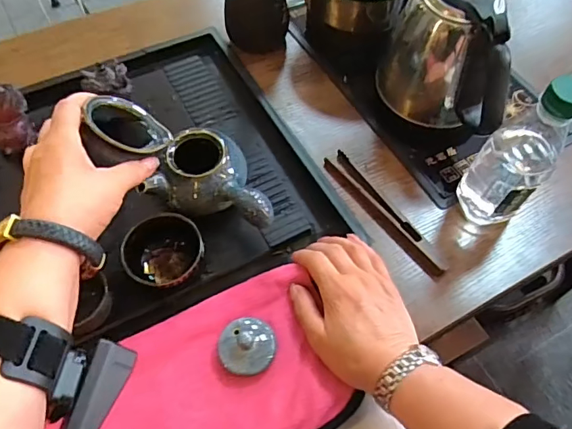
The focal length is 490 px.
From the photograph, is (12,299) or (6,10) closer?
(12,299)

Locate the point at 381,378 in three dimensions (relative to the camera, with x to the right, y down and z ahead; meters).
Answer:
(0.076, 0.130, 0.383)

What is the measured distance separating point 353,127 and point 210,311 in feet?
0.906

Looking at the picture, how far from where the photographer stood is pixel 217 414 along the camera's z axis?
1.314 ft

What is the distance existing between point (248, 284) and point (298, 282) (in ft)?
0.159

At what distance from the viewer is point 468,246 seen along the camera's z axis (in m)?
0.497

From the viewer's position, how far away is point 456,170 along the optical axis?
53.8cm

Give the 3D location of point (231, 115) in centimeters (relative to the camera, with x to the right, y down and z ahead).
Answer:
(-6.7, -12.3, 60.6)

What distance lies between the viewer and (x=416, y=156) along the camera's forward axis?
633 millimetres

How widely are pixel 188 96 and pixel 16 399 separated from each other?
1.436 feet

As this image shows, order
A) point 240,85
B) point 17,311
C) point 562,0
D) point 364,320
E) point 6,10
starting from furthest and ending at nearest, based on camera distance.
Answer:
point 6,10 > point 562,0 > point 240,85 > point 364,320 > point 17,311

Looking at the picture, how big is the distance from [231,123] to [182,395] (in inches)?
12.75

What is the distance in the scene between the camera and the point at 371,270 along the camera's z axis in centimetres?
43.8

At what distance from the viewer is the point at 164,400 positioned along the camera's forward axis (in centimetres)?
40.5

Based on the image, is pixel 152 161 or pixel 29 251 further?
pixel 152 161

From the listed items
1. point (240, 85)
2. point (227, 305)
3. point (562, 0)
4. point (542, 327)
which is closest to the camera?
point (227, 305)

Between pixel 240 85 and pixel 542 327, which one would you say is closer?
pixel 240 85

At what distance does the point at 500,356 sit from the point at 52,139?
0.926 m

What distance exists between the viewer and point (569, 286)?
0.976m

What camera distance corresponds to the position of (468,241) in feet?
1.639

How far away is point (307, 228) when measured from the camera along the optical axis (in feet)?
1.701

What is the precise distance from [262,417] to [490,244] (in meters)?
0.287

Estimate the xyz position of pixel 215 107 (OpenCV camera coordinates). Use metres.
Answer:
(-0.088, -0.133, 0.611)
